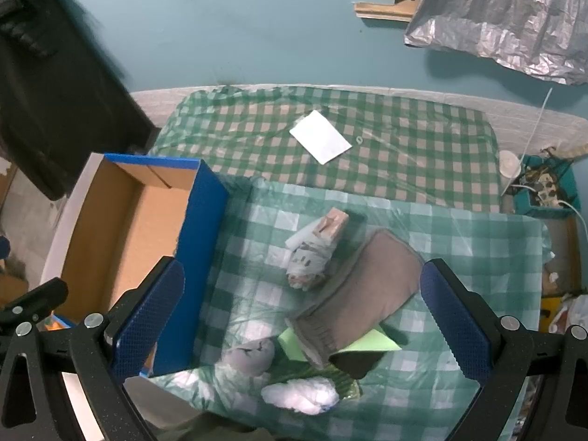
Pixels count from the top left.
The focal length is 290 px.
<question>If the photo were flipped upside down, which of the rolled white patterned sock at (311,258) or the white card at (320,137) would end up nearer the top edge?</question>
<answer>the rolled white patterned sock</answer>
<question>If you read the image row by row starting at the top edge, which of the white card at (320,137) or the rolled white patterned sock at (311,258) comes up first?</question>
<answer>the white card</answer>
